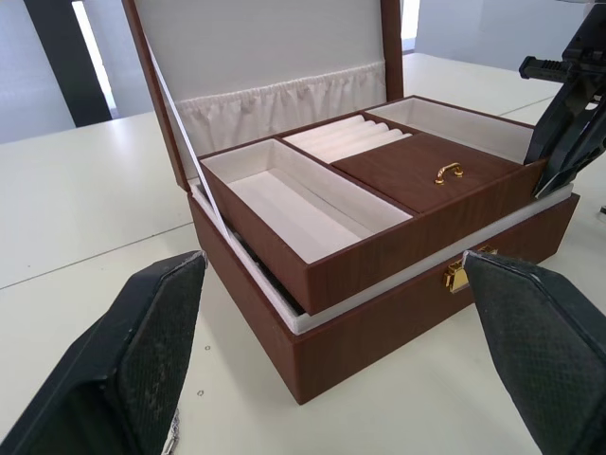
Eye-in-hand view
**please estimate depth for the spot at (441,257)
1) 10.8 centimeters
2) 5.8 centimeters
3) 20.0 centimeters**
3

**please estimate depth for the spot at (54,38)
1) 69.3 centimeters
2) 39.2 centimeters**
1

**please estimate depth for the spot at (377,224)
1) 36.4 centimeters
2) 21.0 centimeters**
2

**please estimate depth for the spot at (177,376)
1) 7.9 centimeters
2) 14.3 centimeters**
1

